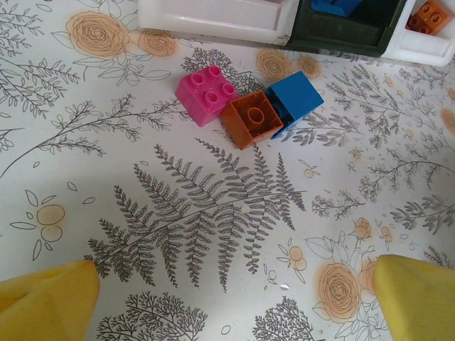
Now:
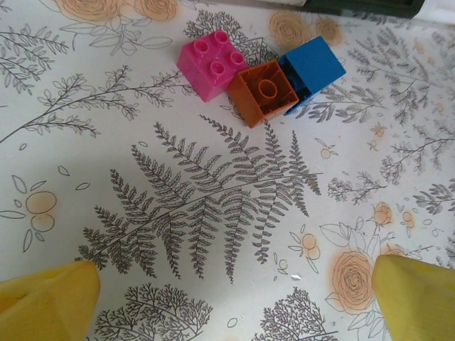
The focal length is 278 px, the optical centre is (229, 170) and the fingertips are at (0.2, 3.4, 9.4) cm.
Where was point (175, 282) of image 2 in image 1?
[173, 290]
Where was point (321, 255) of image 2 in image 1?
[307, 266]
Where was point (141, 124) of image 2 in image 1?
[143, 146]
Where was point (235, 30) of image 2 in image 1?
[226, 64]
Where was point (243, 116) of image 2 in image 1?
[234, 140]
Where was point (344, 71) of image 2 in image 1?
[323, 101]
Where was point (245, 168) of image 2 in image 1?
[236, 185]
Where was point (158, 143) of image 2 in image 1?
[157, 163]
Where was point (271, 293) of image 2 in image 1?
[262, 301]
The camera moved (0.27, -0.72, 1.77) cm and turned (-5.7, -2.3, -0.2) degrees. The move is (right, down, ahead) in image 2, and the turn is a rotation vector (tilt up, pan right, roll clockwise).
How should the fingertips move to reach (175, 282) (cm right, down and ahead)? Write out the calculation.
In image 1: (173, 290)
Lens distortion: small
Without the rotation = (173, 290) rotated by (5.7, 2.3, 0.2) degrees = (186, 258)
Parallax in y = 258 - 282 = -24 px
Pixels from centre = 258 - 170 = 88 px
Depth = (focal length * move down - pixels from centre * move ahead) / parallax = (278 * (-0.72) - 88 * 1.77) / (-24) = (-200.16 - 155.76) / (-24) = -355.92 / (-24) = 14.8 cm
Right of the camera = (x - centre x) * depth / focal length = (175 - 229) * 14.8 / 278 = -2.9 cm
Down from the camera = (y - centre y) * depth / focal length = (282 - 170) * 14.8 / 278 = 6.0 cm
From the fingertips = (right, down, depth) - fingertips = (-2.9, 6.0, 14.8) - (0.2, 3.4, 9.4) = (-3.1, 2.6, 5.4) cm
Between the fingers? no
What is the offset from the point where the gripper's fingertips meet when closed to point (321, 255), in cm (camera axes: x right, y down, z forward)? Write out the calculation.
In image 1: (307, 266)
Lens distortion: small
Without the rotation = (307, 266) rotated by (5.7, 2.3, 0.2) degrees = (316, 237)
Parallax in y = 237 - 255 = -18 px
Pixels from centre = 237 - 170 = 67 px
Depth = (focal length * move down - pixels from centre * move ahead) / parallax = (278 * (-0.72) - 67 * 1.77) / (-18) = (-200.16 - 118.59) / (-18) = -318.75 / (-18) = 17.7 cm
Right of the camera = (x - centre x) * depth / focal length = (321 - 229) * 17.7 / 278 = 5.9 cm
Down from the camera = (y - centre y) * depth / focal length = (255 - 170) * 17.7 / 278 = 5.4 cm
From the fingertips = (right, down, depth) - fingertips = (5.9, 5.4, 17.7) - (0.2, 3.4, 9.4) = (5.7, 2.0, 8.3) cm
Between the fingers? no
